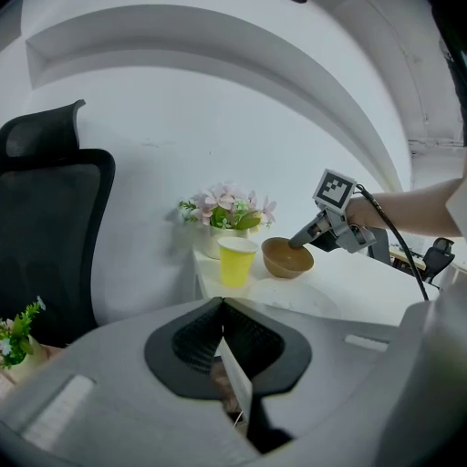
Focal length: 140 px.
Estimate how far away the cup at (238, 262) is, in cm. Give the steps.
Actual size ≈ 5.4 cm
Edges: (220, 262), (252, 262)
Size in pixels = 252 - 220 = 32 px
Depth = focal length × actual size / size in pixels = 140 × 5.4 / 32 = 23.6 cm
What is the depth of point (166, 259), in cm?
41.2
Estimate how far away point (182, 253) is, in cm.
42.4
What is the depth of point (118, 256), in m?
0.361
